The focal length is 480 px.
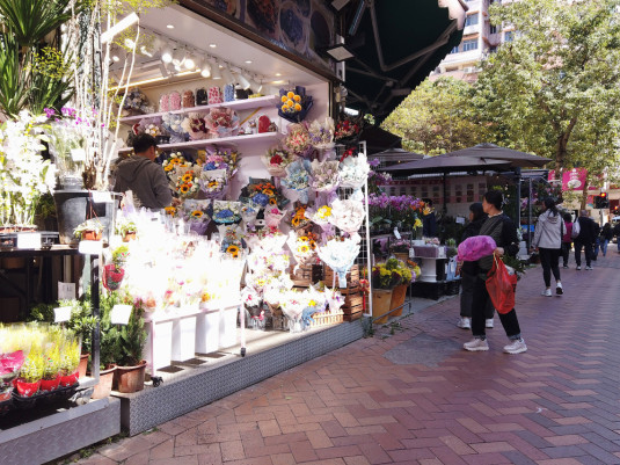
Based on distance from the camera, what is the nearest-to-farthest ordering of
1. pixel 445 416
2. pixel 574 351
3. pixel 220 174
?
pixel 445 416 → pixel 574 351 → pixel 220 174

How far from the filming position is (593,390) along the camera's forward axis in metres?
3.91

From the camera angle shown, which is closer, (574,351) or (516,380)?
(516,380)

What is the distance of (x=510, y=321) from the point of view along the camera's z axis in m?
5.01

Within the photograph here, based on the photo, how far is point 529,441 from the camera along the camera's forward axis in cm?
304

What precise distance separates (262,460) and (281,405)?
83cm

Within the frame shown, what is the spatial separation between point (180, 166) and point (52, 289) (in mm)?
2877

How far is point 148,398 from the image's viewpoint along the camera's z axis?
320 cm

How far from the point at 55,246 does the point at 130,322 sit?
794 mm

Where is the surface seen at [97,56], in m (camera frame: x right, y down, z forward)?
(-1.42, -1.18, 3.23)

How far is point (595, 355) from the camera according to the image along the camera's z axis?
491 centimetres

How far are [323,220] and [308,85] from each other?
1900mm

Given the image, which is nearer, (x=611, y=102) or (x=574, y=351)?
(x=574, y=351)

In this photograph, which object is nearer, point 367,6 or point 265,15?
point 265,15

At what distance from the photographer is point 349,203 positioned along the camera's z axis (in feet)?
17.6

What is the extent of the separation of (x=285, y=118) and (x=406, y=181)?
827cm

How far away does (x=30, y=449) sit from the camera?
2567 mm

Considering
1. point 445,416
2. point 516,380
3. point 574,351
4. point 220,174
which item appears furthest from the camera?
point 220,174

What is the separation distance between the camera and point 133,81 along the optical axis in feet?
22.3

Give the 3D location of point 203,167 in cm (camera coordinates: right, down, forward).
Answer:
(-137, -84, 619)

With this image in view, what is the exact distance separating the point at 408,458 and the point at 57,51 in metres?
3.34

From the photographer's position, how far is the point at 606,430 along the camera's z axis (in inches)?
125

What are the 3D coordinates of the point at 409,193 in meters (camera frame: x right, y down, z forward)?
(2.88, -1.14, 13.70)
